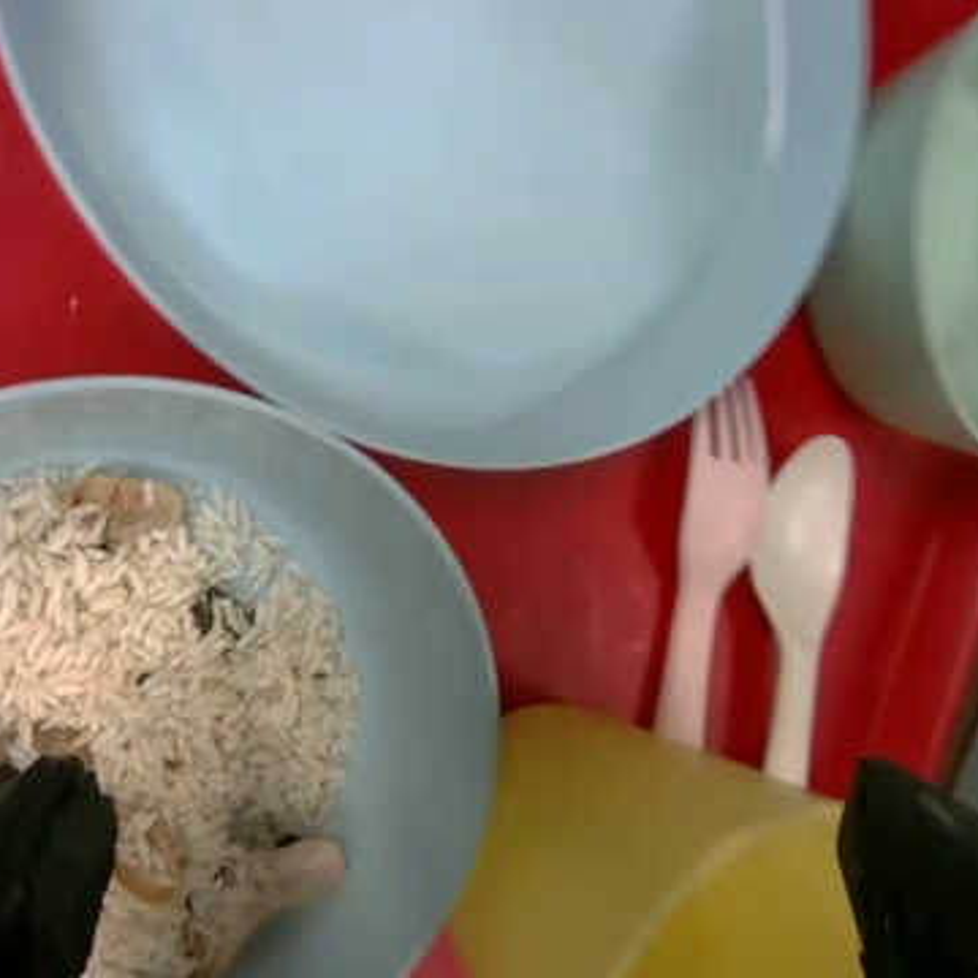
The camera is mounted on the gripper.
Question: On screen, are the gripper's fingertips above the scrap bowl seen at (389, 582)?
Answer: no

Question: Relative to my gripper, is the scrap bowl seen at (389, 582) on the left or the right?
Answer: left

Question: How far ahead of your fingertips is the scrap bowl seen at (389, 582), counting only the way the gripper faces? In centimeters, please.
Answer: 7.5 cm

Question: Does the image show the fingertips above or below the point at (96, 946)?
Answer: above

